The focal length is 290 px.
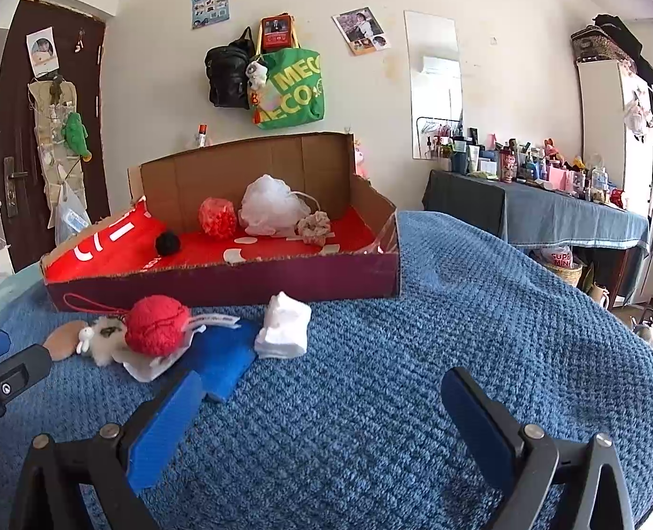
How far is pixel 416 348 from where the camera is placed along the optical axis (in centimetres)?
17.0

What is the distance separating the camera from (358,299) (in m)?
0.229

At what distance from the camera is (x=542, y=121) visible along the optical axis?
128.7 centimetres

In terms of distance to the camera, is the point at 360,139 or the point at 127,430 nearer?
the point at 127,430

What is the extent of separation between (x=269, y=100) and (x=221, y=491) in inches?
52.65

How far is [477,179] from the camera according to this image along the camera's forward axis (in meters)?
1.056

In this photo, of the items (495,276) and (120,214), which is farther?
(120,214)

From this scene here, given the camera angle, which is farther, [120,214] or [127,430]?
[120,214]

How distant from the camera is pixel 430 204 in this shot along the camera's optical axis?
4.600 ft

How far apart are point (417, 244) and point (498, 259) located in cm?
10.0

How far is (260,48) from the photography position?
1.053 meters

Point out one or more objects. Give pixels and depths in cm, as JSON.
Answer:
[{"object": "cluttered table", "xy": [557, 203], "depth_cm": 80.3}, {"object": "blue cloth", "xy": [222, 360], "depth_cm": 14.9}, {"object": "blue blanket", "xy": [462, 336], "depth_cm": 17.3}, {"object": "low cardboard box", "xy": [224, 283], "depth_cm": 21.0}, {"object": "red knitted ball", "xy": [157, 324], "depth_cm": 14.2}]

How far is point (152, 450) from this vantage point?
0.196 ft

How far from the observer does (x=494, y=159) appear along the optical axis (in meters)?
1.272

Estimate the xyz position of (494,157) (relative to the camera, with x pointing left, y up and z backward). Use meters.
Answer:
(-0.870, 0.575, -1.267)

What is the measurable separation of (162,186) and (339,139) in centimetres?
29.9

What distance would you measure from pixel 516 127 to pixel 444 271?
1.663m

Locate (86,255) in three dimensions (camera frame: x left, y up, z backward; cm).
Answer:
(30.5, 1.9, -27.8)
